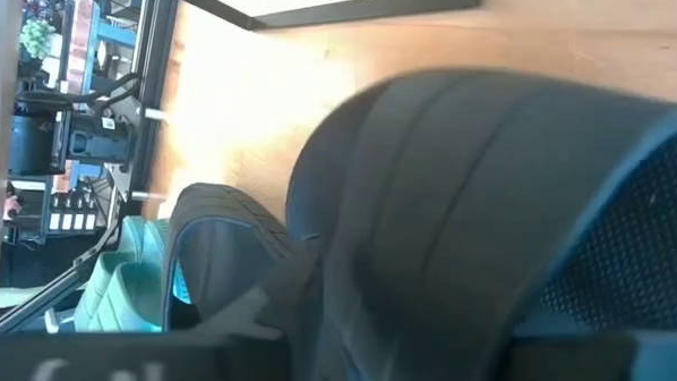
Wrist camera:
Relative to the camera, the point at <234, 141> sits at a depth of 12 inches.
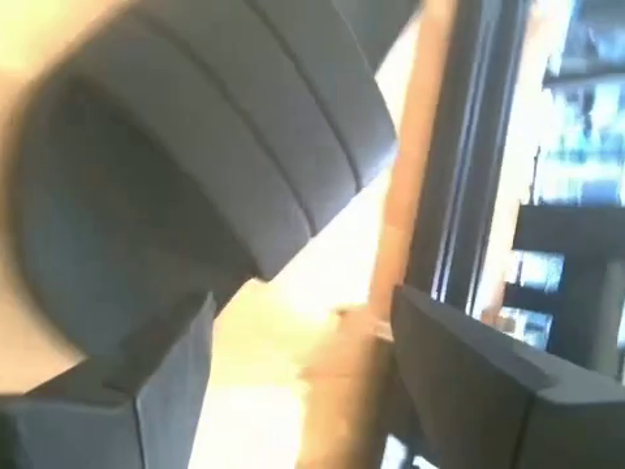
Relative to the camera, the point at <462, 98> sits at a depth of 12 inches.
